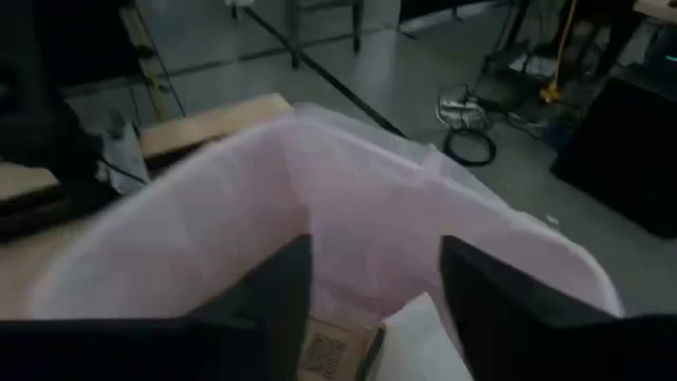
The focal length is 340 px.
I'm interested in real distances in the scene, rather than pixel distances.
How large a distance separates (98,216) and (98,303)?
451 mm

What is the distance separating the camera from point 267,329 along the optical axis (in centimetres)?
6.2

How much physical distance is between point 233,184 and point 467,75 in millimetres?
2763

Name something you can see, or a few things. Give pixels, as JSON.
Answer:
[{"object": "brown cardboard scrap", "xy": [330, 355]}]

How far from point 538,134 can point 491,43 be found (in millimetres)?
1387

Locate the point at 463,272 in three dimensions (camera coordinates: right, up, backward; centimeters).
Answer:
(2.9, -2.0, -8.4)

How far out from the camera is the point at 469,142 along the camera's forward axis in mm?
2075

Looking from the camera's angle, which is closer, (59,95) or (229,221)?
(229,221)

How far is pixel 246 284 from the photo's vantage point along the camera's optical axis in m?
0.072

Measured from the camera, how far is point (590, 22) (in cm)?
221.7

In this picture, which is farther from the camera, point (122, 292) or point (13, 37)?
point (13, 37)

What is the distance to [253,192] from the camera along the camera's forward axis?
0.223 meters

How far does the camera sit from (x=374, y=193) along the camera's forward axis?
8.49 inches

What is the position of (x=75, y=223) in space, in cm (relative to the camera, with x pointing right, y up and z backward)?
(-41.2, -4.9, -51.4)

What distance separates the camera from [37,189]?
51.0cm

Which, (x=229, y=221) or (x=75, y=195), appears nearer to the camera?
(x=229, y=221)

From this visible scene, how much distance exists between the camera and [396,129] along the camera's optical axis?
208.3cm

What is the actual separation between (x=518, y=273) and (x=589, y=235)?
1.911m
